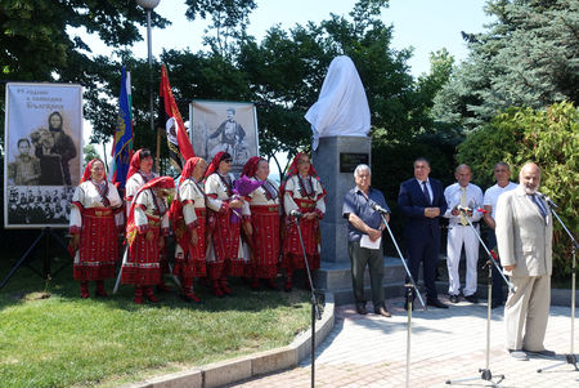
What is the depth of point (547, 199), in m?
5.932
